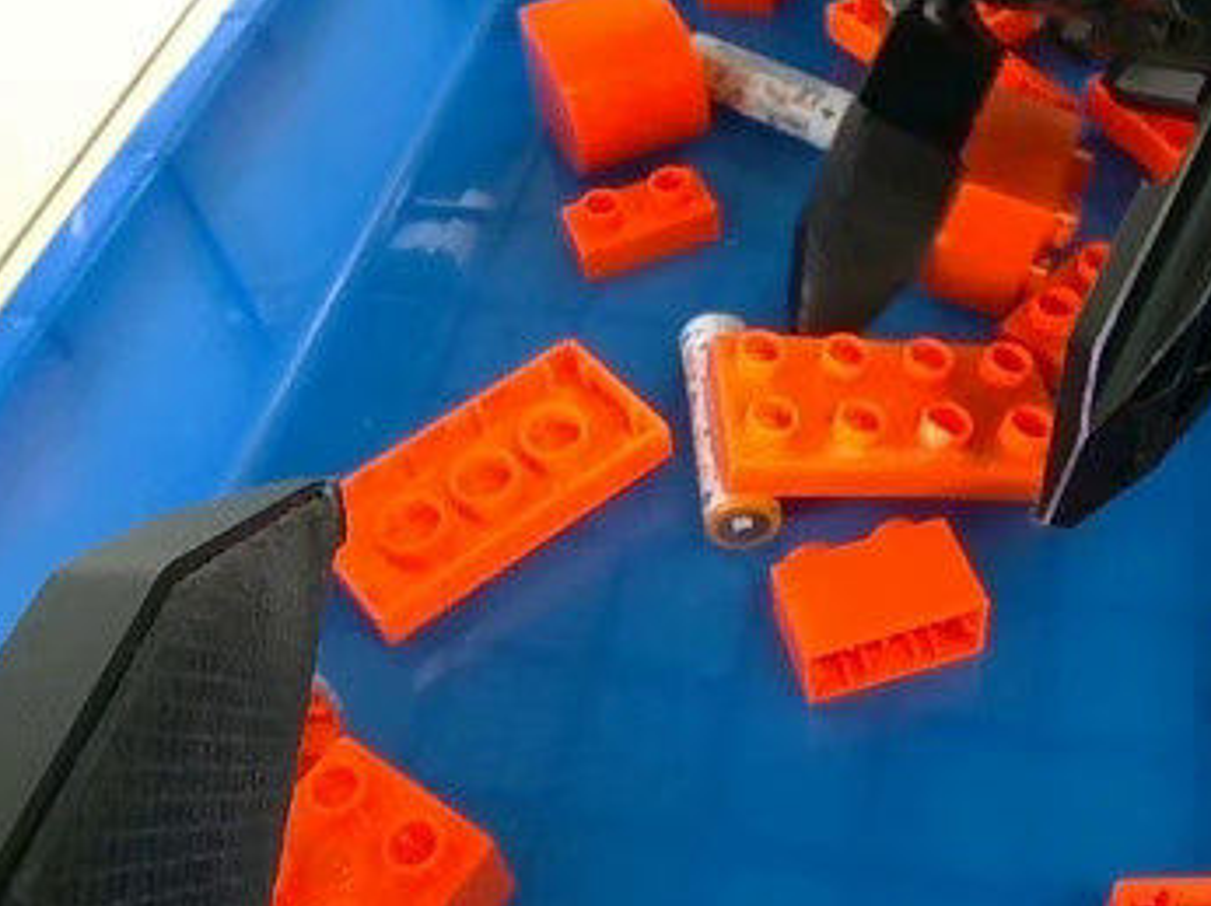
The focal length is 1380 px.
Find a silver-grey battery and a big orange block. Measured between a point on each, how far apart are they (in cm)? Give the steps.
Silver-grey battery: pixel (740, 519), depth ≈ 23.2 cm
Big orange block: pixel (523, 459), depth ≈ 24.2 cm
Difference in the image plane ≈ 3.9 cm
Depth difference = 24.2 − 23.2 = 1.0 cm
Total distance = √(difference in the image plane² + depth difference²) = √(3.9² + 1.0²) = 4.0 cm
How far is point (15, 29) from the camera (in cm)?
36.8
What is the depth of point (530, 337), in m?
0.270
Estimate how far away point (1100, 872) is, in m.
0.196
